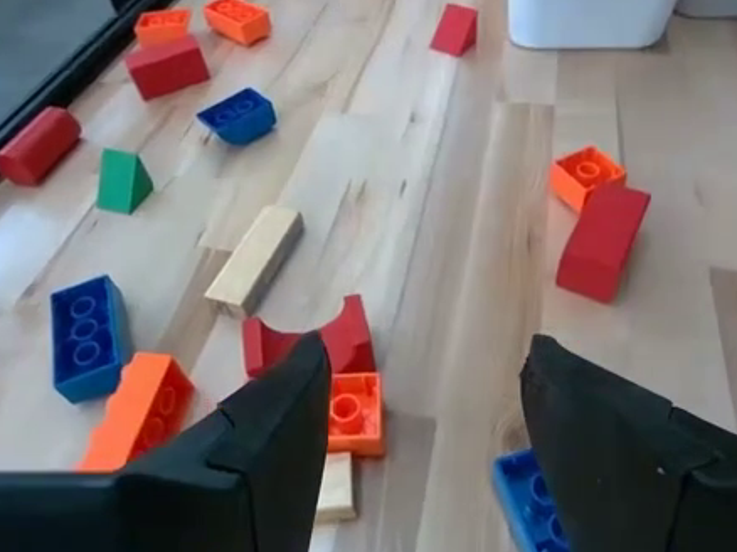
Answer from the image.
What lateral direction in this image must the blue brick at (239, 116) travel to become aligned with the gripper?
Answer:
right
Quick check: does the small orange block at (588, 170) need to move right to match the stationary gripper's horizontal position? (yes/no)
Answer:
no
